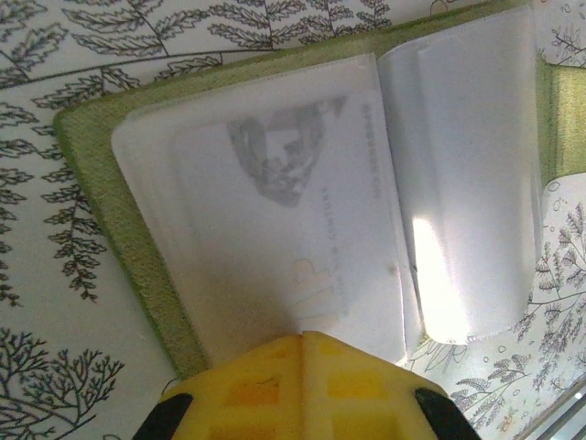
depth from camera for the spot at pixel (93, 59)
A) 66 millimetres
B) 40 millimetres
A)
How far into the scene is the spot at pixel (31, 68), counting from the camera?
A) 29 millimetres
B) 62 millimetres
B)
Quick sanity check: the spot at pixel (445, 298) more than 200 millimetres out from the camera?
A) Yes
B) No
B)
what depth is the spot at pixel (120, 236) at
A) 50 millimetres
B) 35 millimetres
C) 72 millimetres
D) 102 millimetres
C)
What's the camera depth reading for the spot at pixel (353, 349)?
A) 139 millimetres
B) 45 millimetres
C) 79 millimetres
C)
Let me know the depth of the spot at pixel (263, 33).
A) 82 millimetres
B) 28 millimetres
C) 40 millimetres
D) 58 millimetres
A)
